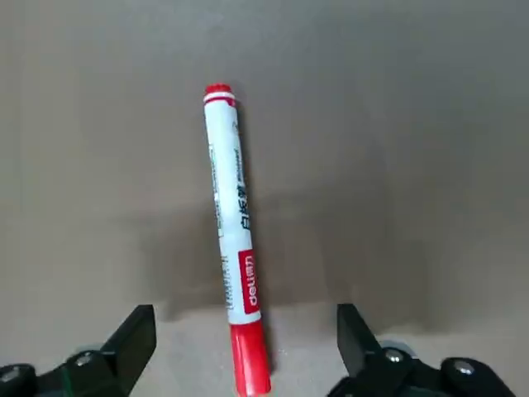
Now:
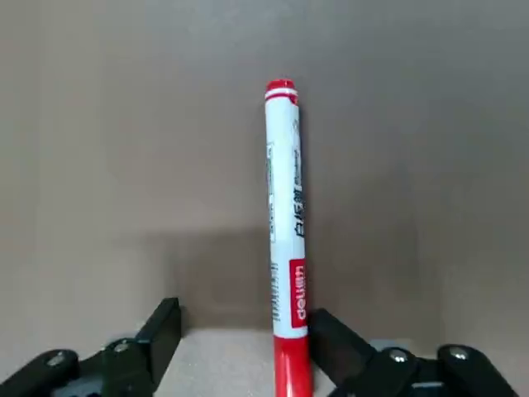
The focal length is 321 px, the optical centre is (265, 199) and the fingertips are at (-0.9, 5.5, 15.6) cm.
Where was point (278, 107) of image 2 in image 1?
[215, 110]
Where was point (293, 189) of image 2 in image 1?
[236, 186]
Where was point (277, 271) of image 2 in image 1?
[227, 263]
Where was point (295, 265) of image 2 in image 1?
[244, 255]
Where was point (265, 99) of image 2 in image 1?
[204, 103]
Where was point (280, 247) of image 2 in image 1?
[228, 241]
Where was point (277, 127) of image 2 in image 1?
[216, 130]
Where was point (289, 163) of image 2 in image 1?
[231, 162]
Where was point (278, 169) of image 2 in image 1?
[220, 169]
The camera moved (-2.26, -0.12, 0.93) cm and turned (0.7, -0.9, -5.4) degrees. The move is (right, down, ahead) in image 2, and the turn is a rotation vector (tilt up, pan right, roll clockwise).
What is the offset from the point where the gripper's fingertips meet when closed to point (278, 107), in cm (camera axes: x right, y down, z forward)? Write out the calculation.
Match in image 1: (215, 110)
Lens distortion: small
Corrected for the turn = (215, 110) rotated by (-0.7, 0.9, 5.4) degrees = (229, 110)
Disparity in x = 229 - 278 = -49 px
Pixels from centre = 229 - 265 = -36 px
Depth = (focal length * move right - pixels from centre * move ahead) / disparity = (321 * (-2.26) - (-36) * 0.93) / (-49) = (-725.46 - (-33.48)) / (-49) = -691.98 / (-49) = 14.1 cm
Right of the camera = (x - centre x) * depth / focal length = (278 - 265) * 14.1 / 321 = 0.6 cm
Down from the camera = (y - centre y) * depth / focal length = (107 - 199) * 14.1 / 321 = -4.0 cm
From the fingertips = (right, down, depth) - fingertips = (0.6, -4.0, 14.1) - (-0.9, 5.5, 15.6) = (1.5, -9.5, -1.5) cm
Would closing now pinch that exact spot? no
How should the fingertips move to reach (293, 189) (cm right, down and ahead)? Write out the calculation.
Match in image 1: (236, 186)
Lens distortion: small
Corrected for the turn = (236, 186) rotated by (-0.7, 0.9, 5.4) degrees = (242, 188)
Disparity in x = 242 - 293 = -51 px
Pixels from centre = 242 - 265 = -23 px
Depth = (focal length * move right - pixels from centre * move ahead) / disparity = (321 * (-2.26) - (-23) * 0.93) / (-51) = (-725.46 - (-21.39)) / (-51) = -704.07 / (-51) = 13.8 cm
Right of the camera = (x - centre x) * depth / focal length = (293 - 265) * 13.8 / 321 = 1.2 cm
Down from the camera = (y - centre y) * depth / focal length = (189 - 199) * 13.8 / 321 = -0.4 cm
From the fingertips = (right, down, depth) - fingertips = (1.2, -0.4, 13.8) - (-0.9, 5.5, 15.6) = (2.1, -5.9, -1.8) cm
Would closing now pinch that exact spot? no
